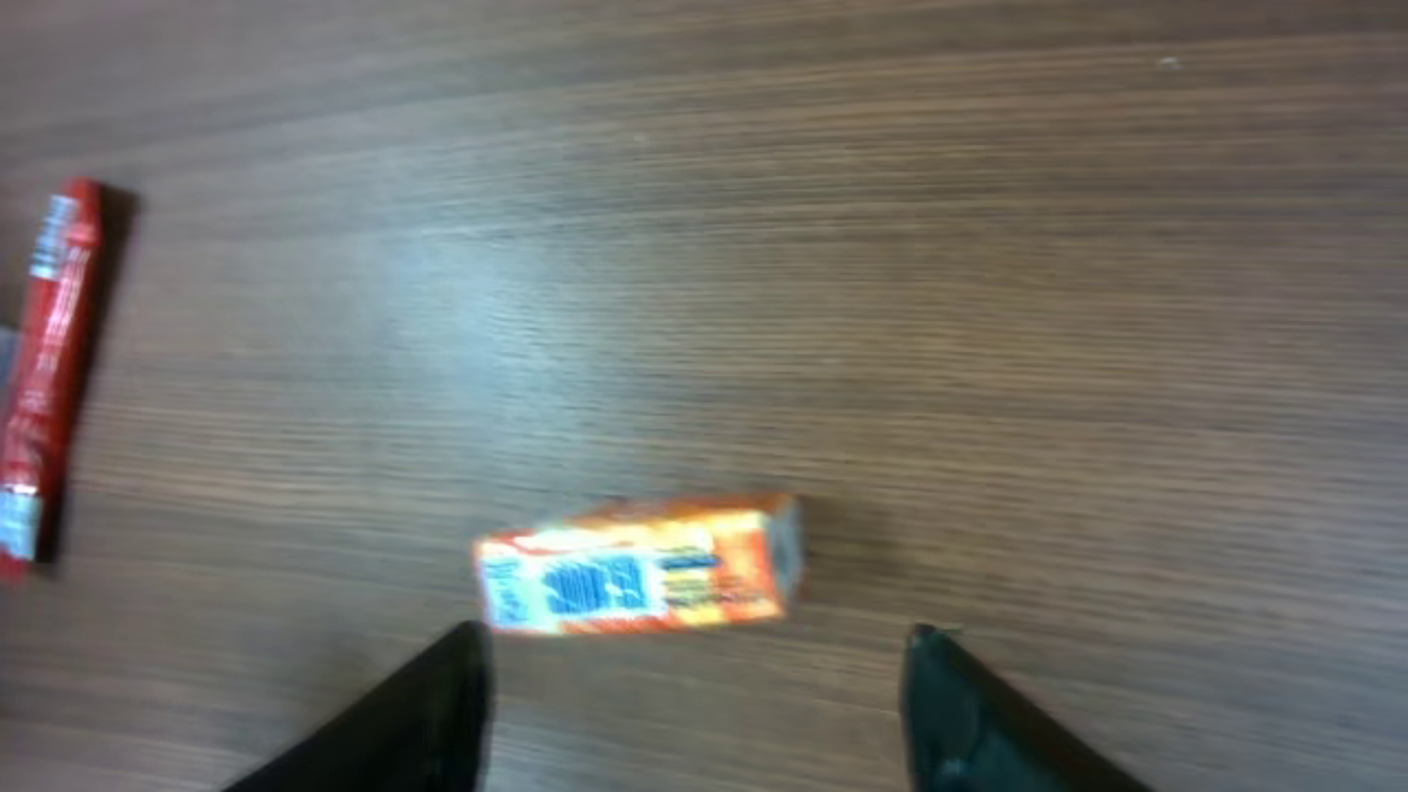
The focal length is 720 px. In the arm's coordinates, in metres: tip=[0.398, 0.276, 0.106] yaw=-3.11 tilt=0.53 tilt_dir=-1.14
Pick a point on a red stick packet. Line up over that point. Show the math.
Red stick packet: at (40, 414)
Spot straight below the gripper: (763, 571)
Error right in the picture: about -0.282 m
Error up in the picture: about 0.037 m
Picture right, in the arm's axes = (cos(yaw), sin(yaw)) = (cos(-3.11), sin(-3.11)) = (-1.000, -0.032)
Picture up, in the arm's axes = (-sin(yaw), cos(yaw)) = (0.032, -1.000)
Move = error right * picture right + error up * picture up = -0.282 * (-1.000, -0.032) + 0.037 * (0.032, -1.000) = (0.283, -0.028) m
New position = tip + move = (0.398, 0.276) + (0.283, -0.028) = (0.681, 0.248) m
Distance to move = sqrt(0.283^2 + (-0.028)^2) = 0.284 m
Lined up already (within 0.02 m)? 0.284 >= 0.02, so no
